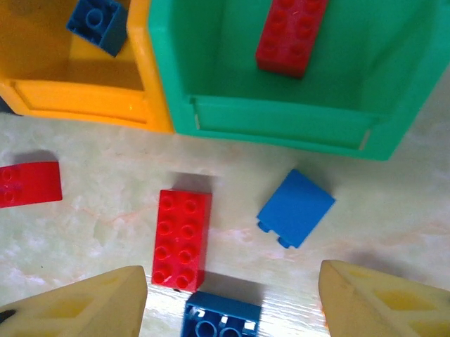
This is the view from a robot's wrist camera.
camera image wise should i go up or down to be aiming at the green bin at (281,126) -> up
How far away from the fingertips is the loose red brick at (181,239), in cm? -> 9.0
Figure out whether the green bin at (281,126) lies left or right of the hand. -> right
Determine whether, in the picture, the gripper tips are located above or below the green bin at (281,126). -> below
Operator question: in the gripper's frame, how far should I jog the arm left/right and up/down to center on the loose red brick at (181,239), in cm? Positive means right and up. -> -3.1, -4.4
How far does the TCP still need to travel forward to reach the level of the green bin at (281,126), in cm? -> 7.4
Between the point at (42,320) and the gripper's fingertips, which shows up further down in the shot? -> the point at (42,320)
